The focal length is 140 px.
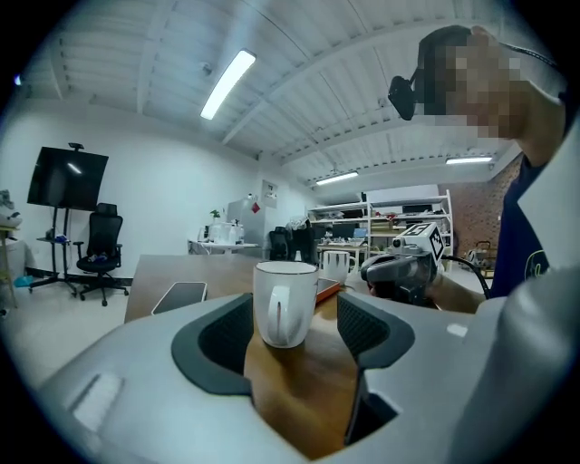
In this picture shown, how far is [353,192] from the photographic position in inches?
157.45

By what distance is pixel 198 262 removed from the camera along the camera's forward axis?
21.94 inches

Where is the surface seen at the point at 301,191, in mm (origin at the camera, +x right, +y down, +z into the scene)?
(318, -1185, 4130)

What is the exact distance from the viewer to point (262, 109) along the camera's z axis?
1.660 metres

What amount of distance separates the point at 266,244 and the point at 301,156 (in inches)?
87.26

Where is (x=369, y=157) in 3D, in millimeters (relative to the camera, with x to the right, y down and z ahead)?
(1952, -1819, 2912)

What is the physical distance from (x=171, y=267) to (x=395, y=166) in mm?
4397

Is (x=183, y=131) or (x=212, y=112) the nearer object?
(x=212, y=112)

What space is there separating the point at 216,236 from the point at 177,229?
1.104m

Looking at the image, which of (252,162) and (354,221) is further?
(354,221)

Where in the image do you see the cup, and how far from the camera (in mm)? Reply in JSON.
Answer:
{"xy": [285, 302], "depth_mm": 108}

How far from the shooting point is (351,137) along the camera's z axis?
220.2cm

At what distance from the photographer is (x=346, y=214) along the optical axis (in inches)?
195.22

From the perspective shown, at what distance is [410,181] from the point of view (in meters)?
2.967

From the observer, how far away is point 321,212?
4424 millimetres

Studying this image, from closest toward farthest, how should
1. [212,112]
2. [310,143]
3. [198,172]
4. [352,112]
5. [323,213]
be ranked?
1. [212,112]
2. [352,112]
3. [198,172]
4. [310,143]
5. [323,213]

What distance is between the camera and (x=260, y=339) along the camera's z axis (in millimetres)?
152

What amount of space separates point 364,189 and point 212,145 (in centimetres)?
411.8
